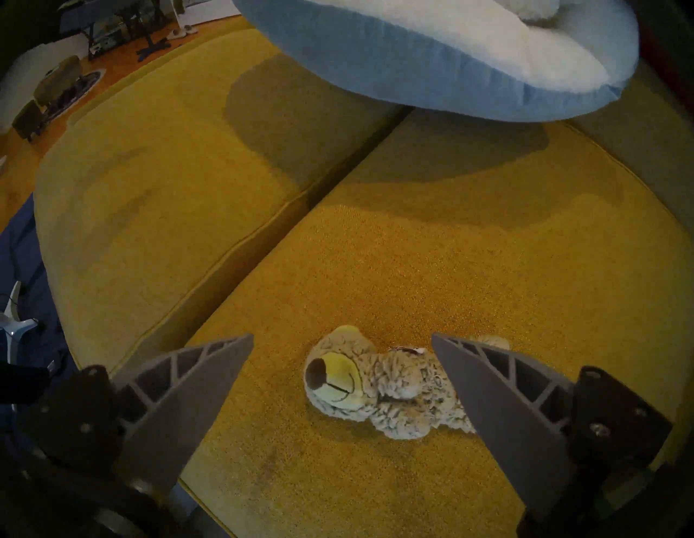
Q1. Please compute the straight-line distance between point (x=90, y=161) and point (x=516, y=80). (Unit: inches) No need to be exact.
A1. Straight-line distance, point (x=90, y=161) to point (x=516, y=80): 21 inches.

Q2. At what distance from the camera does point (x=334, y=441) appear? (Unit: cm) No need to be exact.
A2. Point (x=334, y=441) has a depth from the camera of 19 centimetres.

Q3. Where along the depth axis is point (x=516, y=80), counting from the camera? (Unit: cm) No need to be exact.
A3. Point (x=516, y=80) lies at roughly 18 centimetres from the camera.

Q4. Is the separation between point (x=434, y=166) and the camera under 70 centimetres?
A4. Yes.

